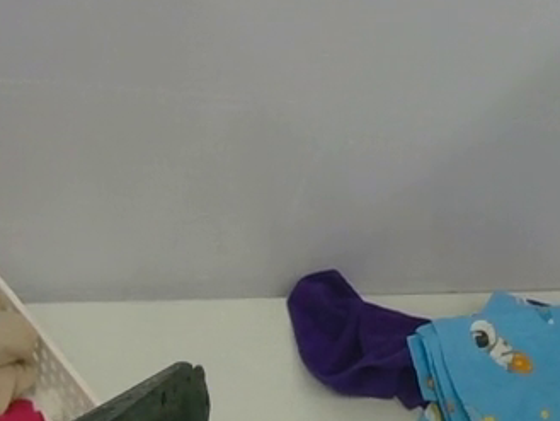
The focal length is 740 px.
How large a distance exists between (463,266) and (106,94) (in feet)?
1.505

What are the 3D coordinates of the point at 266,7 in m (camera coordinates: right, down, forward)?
(-0.008, -0.170, 0.655)

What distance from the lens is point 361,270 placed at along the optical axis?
2.823 ft

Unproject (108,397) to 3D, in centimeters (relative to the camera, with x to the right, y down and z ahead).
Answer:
(-15.4, 17.2, 70.1)

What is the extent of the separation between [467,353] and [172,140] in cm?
36.2

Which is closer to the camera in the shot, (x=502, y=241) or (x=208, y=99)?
(x=208, y=99)

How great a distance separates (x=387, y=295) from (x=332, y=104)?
0.900 feet

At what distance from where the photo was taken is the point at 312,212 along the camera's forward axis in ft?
2.615

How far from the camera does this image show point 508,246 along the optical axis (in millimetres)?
884

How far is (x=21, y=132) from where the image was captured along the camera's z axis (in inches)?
26.97

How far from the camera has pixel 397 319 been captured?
0.798 meters

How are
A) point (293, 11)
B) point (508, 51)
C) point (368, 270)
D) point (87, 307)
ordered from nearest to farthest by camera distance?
point (293, 11) < point (508, 51) < point (87, 307) < point (368, 270)

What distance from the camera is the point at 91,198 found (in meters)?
0.737

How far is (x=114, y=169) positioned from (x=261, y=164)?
13.4 centimetres

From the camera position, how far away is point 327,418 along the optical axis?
0.711 meters

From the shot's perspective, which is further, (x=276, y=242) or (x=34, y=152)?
(x=276, y=242)

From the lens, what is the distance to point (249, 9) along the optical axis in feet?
2.138

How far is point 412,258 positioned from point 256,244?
19.1 centimetres

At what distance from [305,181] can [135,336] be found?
0.753 ft

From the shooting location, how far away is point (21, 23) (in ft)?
2.065

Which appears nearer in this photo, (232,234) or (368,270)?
(232,234)

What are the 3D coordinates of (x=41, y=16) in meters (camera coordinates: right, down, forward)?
(-0.177, -0.147, 0.628)

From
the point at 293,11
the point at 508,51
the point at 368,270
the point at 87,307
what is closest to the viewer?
the point at 293,11
